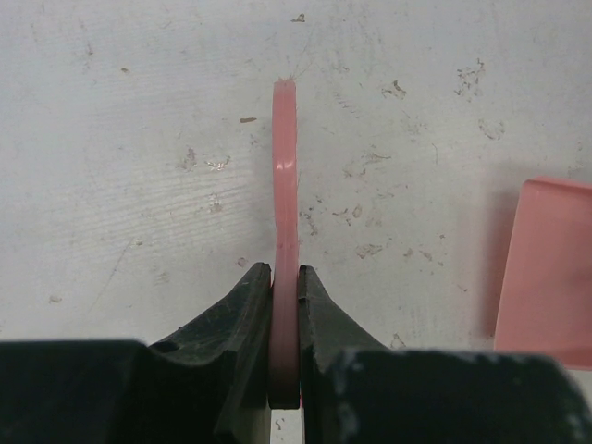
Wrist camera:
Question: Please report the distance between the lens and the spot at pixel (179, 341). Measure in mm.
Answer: It's 75 mm away.

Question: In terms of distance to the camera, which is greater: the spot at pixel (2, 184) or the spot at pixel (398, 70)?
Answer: The farther one is the spot at pixel (398, 70).

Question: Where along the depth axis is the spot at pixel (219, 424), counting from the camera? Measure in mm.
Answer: It's 58 mm away.

